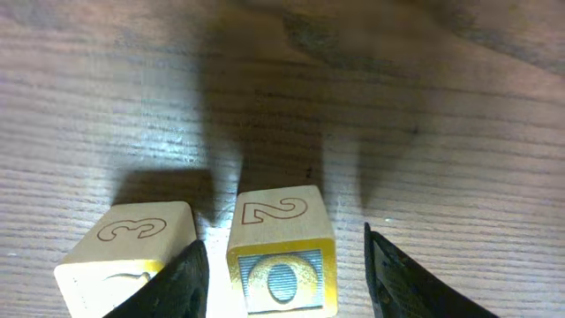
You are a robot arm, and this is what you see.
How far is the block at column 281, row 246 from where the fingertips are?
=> That's about 0.023 m.
